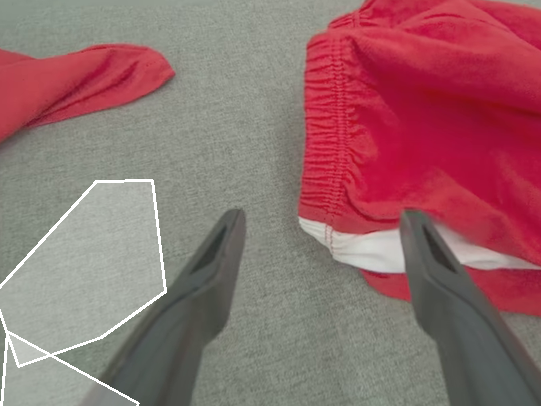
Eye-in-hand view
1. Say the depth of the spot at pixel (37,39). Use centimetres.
25.7 cm
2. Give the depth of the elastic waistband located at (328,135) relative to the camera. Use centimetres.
14.6 cm
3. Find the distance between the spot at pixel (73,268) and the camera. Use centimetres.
17.5 cm
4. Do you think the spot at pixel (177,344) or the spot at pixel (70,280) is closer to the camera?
the spot at pixel (177,344)
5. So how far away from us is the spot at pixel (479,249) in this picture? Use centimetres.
14.7 cm
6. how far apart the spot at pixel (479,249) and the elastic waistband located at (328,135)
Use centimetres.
7.5 cm
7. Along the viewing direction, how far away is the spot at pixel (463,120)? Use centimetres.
15.3 cm
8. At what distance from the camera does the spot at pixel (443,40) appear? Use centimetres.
13.9 cm
